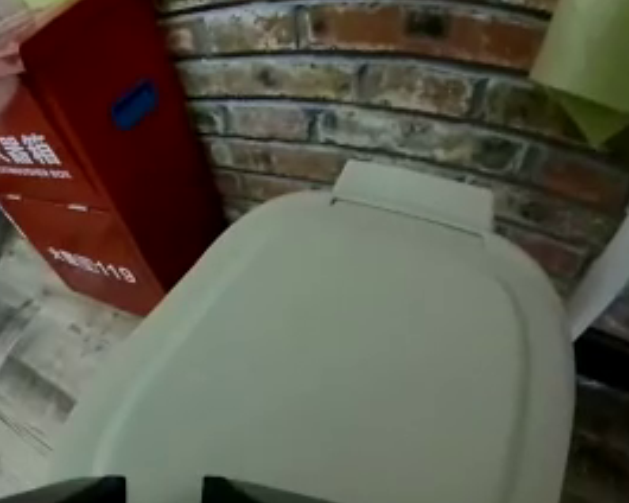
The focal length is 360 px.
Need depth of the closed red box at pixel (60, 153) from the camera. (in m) 0.310m
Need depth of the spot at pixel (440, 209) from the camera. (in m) 0.230m
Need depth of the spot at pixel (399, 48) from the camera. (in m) 0.353m
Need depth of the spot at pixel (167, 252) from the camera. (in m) 0.481m
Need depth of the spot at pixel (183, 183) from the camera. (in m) 0.489m
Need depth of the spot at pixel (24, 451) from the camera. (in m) 0.432m
